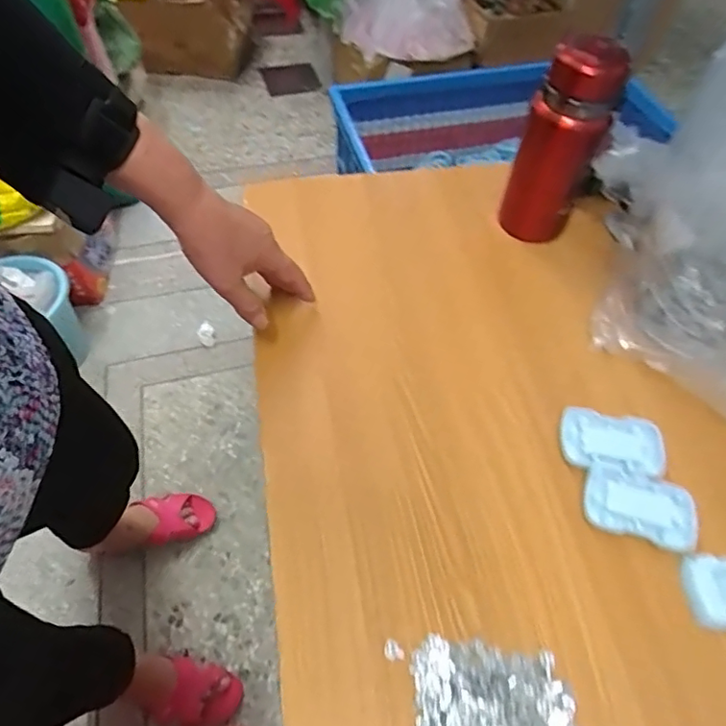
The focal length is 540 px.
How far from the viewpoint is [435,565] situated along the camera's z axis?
435 mm

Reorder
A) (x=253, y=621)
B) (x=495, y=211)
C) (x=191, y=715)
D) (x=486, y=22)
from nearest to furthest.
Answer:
(x=495, y=211)
(x=191, y=715)
(x=253, y=621)
(x=486, y=22)

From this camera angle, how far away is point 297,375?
533 mm

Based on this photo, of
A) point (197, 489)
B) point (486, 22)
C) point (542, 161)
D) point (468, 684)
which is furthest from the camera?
point (486, 22)

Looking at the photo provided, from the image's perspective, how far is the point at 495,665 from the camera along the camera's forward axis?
39.3cm

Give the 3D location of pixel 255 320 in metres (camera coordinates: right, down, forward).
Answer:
(-0.100, -0.040, 0.504)

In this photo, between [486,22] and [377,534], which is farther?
[486,22]

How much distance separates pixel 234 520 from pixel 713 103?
3.627ft

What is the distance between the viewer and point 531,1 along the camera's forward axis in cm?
239.3

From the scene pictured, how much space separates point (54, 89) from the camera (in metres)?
0.354

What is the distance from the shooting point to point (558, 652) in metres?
0.406

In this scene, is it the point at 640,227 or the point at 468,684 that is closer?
the point at 468,684

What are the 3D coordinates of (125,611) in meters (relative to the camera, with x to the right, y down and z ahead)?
(-0.481, 0.503, 1.094)

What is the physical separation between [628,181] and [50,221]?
126.3cm

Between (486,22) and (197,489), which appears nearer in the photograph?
(197,489)

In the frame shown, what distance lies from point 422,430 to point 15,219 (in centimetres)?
123.5

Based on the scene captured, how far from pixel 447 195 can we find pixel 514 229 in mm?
97

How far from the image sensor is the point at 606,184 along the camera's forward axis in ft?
2.060

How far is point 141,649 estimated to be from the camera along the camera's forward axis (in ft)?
3.376

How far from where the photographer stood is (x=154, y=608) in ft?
3.659

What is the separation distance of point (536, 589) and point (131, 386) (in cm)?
120.4

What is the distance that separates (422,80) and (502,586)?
1.593 m

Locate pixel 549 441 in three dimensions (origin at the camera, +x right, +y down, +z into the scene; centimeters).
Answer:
(17.3, 7.3, 50.1)
